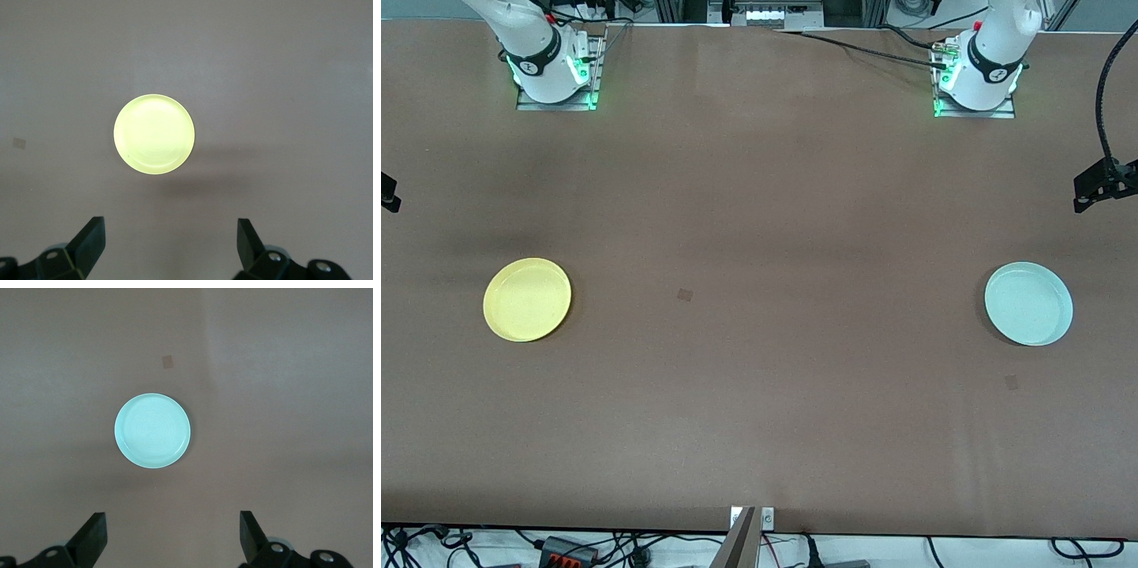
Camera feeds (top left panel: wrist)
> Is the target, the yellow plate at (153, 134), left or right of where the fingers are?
left
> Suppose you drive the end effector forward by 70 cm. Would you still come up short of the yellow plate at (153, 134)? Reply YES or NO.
NO
